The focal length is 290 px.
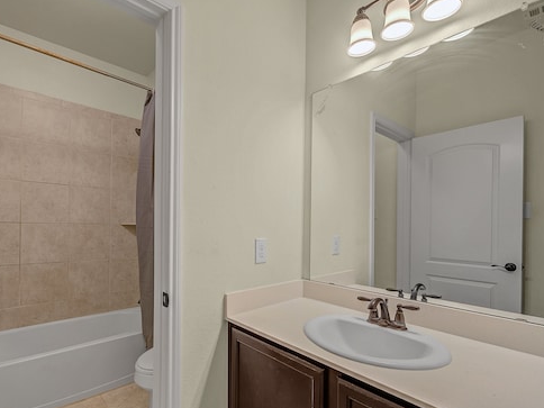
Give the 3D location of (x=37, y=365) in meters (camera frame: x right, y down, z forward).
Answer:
(-1.47, 1.01, 1.65)

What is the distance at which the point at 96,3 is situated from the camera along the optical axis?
1964 mm

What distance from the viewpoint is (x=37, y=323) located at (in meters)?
2.14

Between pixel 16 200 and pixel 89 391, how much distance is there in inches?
59.8

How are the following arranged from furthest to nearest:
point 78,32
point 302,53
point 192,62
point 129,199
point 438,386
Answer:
point 129,199
point 78,32
point 302,53
point 192,62
point 438,386

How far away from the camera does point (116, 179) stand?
2668 millimetres

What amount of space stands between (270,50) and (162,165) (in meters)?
0.86

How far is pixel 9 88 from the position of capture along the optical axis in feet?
7.05

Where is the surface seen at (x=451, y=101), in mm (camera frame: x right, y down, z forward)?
(697, -394, 1239)

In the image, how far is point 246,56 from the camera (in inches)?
56.7

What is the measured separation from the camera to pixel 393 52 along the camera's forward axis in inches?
55.1

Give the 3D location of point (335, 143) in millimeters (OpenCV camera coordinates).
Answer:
(336, -321, 1652)

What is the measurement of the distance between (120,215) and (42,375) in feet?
4.60

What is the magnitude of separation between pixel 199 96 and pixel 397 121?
89cm

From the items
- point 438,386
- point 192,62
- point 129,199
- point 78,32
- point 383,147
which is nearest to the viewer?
point 438,386

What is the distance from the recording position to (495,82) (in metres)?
1.14

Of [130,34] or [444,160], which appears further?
[130,34]

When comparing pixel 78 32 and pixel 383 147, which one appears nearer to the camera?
pixel 383 147

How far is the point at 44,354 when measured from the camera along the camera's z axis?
170 centimetres

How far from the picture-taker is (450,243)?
1.21m

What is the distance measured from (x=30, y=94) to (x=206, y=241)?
2165 mm

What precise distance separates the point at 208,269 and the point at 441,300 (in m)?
0.96

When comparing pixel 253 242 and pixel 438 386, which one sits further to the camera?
pixel 253 242
